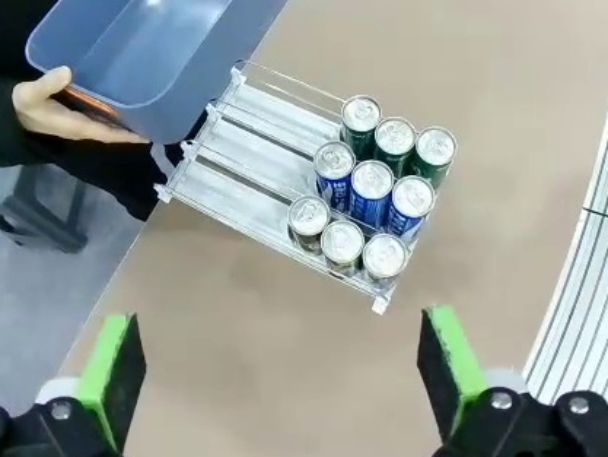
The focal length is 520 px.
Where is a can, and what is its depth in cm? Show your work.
Position in the image: (372, 180)
Opposite edges: (352, 190), (389, 197)
Apparent size = sqrt((389 - 352)^2 + (197 - 190)^2) = 38 px
Actual size ≈ 4.6 cm
Depth = focal length * actual size / apparent size = 520 * 4.6 / 38 = 62.9 cm
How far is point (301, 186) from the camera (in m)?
0.775
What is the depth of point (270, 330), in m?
0.704
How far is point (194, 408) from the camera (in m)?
0.670
